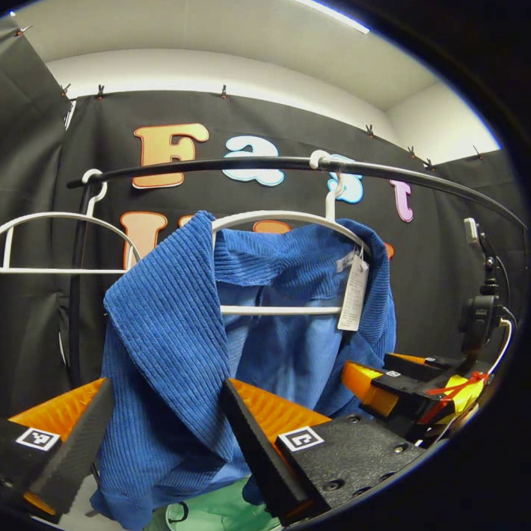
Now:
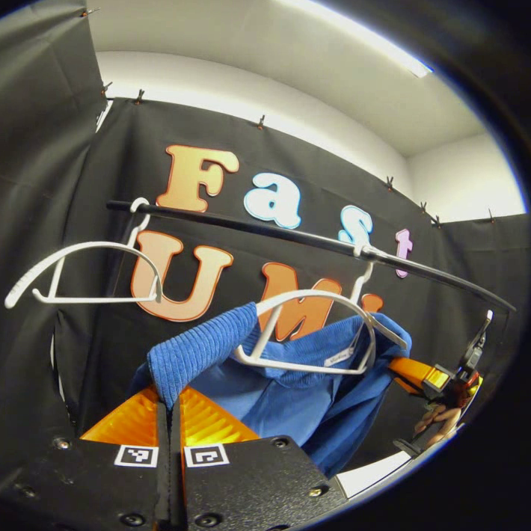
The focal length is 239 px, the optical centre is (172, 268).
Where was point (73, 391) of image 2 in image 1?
hidden
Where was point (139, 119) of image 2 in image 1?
[104, 111]
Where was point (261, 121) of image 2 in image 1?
[223, 91]
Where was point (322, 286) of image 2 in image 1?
hidden
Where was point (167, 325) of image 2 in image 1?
hidden
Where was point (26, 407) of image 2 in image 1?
hidden
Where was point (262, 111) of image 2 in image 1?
[224, 83]
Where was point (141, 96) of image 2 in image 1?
[102, 90]
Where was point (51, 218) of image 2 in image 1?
hidden
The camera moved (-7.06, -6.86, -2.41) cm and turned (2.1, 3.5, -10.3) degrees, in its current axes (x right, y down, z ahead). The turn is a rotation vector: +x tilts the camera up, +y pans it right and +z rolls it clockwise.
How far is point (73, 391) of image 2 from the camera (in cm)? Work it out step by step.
Match in image 1: hidden, so can't triangulate
Estimated depth: about 85.6 cm
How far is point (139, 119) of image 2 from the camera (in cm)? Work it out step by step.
Match in image 1: (104, 111)
Lens distortion: too large to triangulate
Estimated depth: about 91.2 cm
